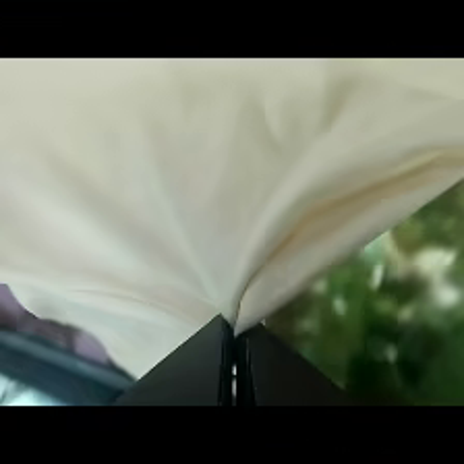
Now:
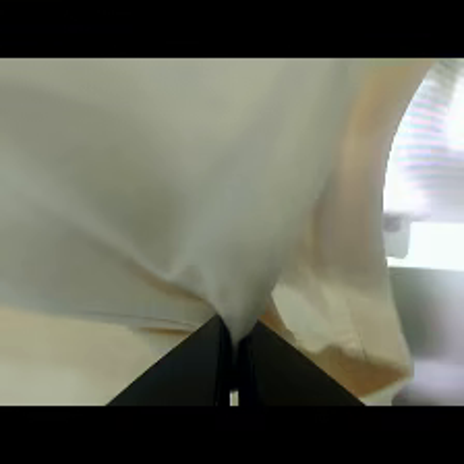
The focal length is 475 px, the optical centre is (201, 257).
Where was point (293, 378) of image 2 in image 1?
on the gripper
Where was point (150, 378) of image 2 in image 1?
on the gripper
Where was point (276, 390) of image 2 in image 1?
on the gripper
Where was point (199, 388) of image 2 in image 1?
on the gripper
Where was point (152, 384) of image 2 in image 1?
on the gripper
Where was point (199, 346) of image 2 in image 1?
on the gripper
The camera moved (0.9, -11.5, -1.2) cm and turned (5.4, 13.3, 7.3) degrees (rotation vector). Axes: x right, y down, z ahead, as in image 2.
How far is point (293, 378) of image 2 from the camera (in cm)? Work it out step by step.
Match in image 1: it moves with the camera, so can't triangulate
Estimated depth: about 11.1 cm
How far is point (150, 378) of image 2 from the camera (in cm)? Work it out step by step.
Match in image 1: it moves with the camera, so can't triangulate
Estimated depth: about 11.1 cm
